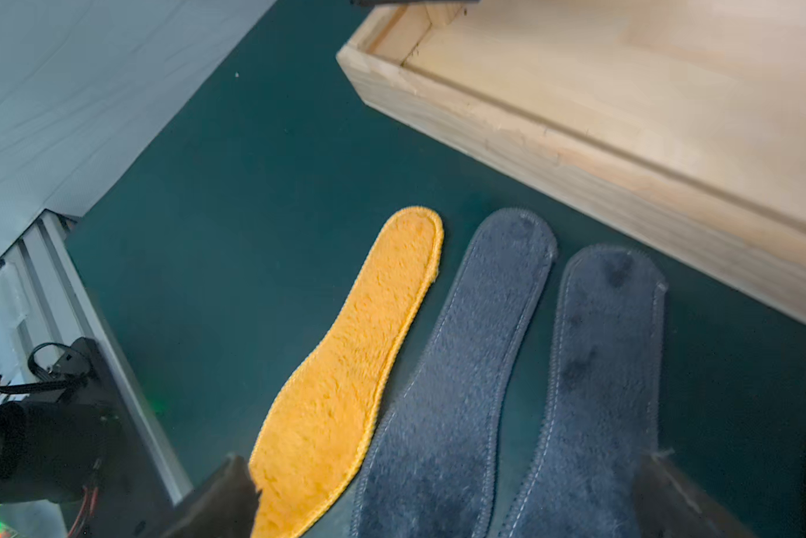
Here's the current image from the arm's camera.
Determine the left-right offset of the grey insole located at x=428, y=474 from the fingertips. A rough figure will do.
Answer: 8 mm to the left
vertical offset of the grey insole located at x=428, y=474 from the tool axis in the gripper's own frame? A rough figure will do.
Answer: 134 mm down
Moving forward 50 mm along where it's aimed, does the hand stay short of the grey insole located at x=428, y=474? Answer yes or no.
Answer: Yes
